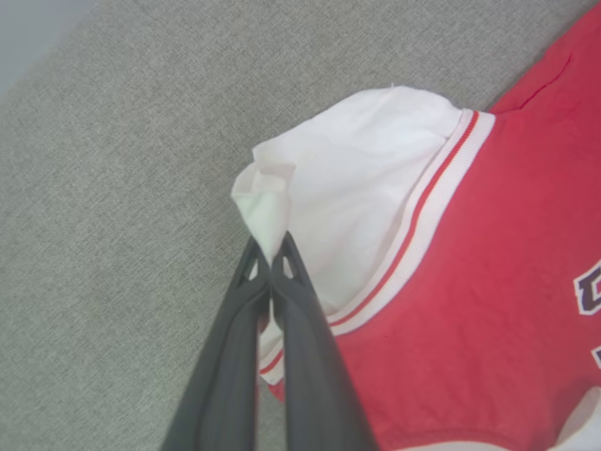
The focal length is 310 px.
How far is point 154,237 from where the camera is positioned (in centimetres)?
16.0

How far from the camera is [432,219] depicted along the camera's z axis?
164 mm

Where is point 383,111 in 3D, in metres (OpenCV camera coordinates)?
(0.044, -0.061, 0.161)

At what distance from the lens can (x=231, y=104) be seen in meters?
0.163

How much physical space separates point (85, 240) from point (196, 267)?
65 millimetres

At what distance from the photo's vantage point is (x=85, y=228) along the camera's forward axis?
0.161m

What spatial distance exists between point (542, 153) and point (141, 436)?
0.267 m

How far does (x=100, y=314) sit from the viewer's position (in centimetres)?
15.9

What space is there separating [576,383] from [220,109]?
0.243 metres

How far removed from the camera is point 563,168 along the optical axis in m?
0.168

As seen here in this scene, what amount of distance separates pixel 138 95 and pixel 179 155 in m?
0.044

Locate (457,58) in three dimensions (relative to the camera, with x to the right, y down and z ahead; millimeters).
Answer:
(86, -91, 163)

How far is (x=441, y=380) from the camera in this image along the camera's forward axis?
0.523 ft

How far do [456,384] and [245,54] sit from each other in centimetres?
20.9

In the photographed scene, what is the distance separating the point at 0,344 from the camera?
6.24 inches

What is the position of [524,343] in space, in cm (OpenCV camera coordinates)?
(11.8, 6.2, 16.2)

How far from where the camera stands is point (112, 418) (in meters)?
0.157

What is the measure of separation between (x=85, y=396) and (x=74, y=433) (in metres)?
0.022
